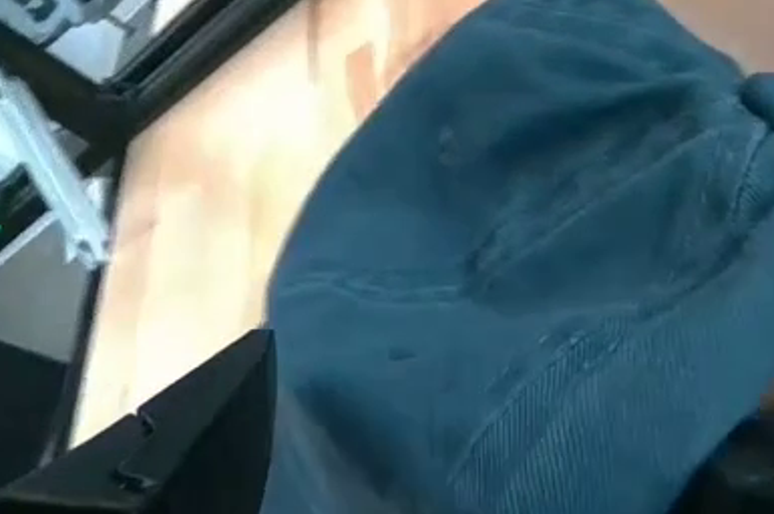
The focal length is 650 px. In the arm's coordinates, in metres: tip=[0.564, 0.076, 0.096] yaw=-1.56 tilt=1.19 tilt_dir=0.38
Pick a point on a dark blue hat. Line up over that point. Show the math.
Dark blue hat: at (567, 260)
Where the gripper would land: (430, 360)
Offset right in the picture ≈ 0.026 m
Offset up in the picture ≈ 0.011 m
Picture right, in the arm's axes = (cos(yaw), sin(yaw)) = (cos(-1.56), sin(-1.56)) = (0.011, -1.000)
Picture up, in the arm's axes = (-sin(yaw), cos(yaw)) = (1.000, 0.011)
Move = offset right × picture right + offset up × picture up = 0.026 × (0.011, -1.000) + 0.011 × (1.000, 0.011) = (0.011, -0.026) m
Goal = tip + move = (0.564, 0.076) + (0.011, -0.026) = (0.575, 0.050) m
Length of the move = √(0.011² + (-0.026)²) = 0.028 m
Lined up before moving (within 0.02 m)? 0.028 ≥ 0.02, so no
